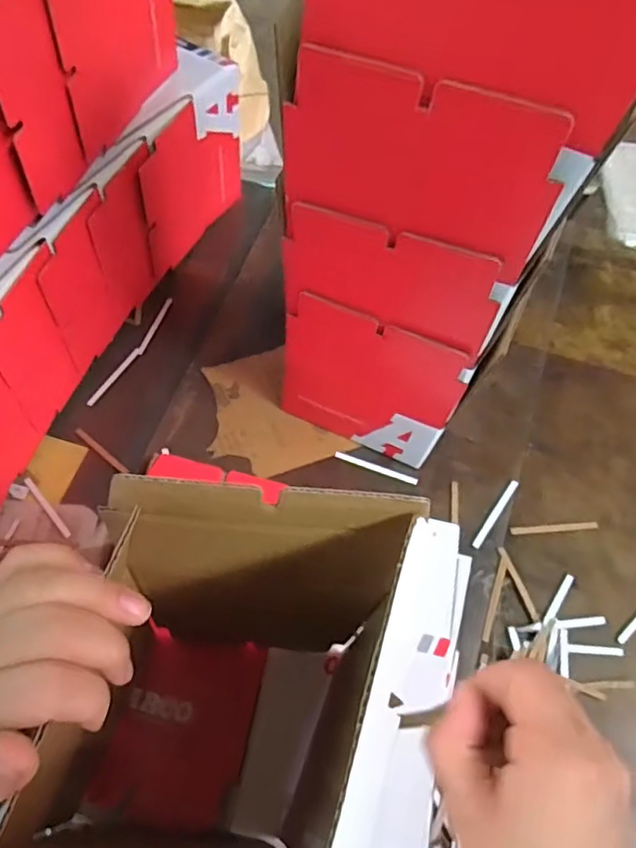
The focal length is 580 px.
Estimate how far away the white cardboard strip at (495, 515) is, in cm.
62.5
